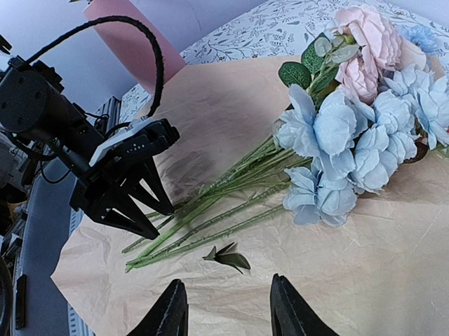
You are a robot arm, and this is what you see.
### From the dark green leaf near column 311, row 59, is the gripper toward the left or right edge of the image?
Left.

### If the camera stays put, does the blue bloom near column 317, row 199 need to go right or left to end up horizontally centred?
Left.

### In which horizontal direction must the paper near column 372, row 274 be translated to be centred in the frame?
Left.

### Relative to the paper near column 372, row 274, is the dark green leaf up or down in the image?
Up.

### Determine whether the blue bloom is down or up from the paper near column 372, row 274 in the image.
Up.

### If the gripper moves 18 centimeters straight forward, do its fingertips undershoot the position level with the blue bloom? Yes or no?
No.

